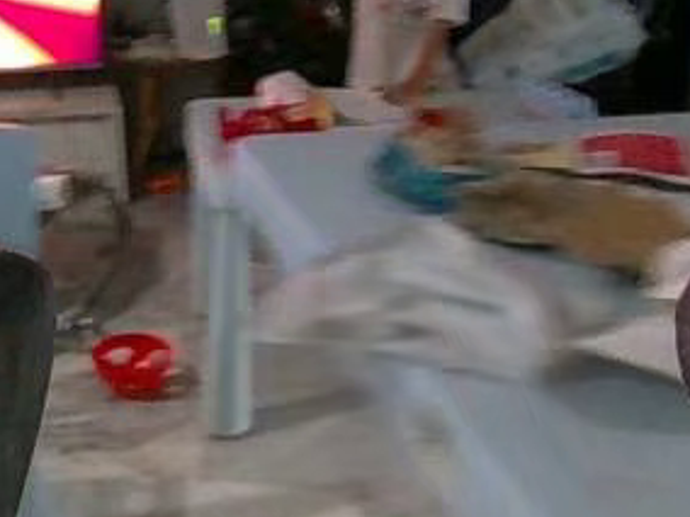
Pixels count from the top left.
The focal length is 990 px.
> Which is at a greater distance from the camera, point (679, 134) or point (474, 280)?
point (679, 134)
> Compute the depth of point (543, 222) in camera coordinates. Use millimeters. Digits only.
561
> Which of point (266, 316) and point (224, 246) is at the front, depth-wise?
point (266, 316)
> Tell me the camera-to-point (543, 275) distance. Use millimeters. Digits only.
508
